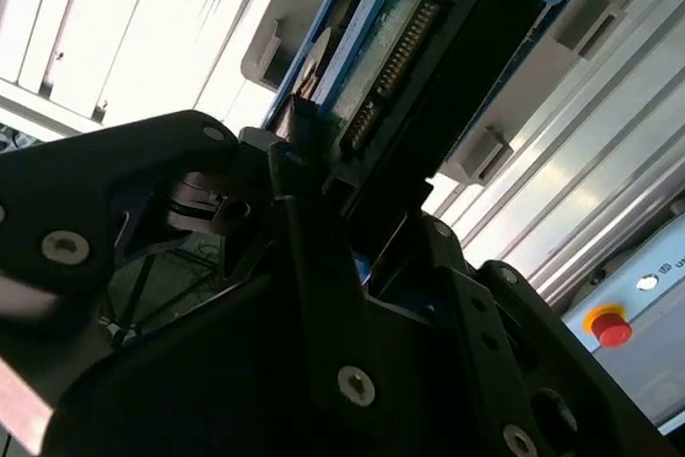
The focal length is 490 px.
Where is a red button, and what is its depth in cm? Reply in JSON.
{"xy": [611, 331], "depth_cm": 41.2}
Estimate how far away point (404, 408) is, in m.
0.07
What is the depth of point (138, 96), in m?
0.36
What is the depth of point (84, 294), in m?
0.06
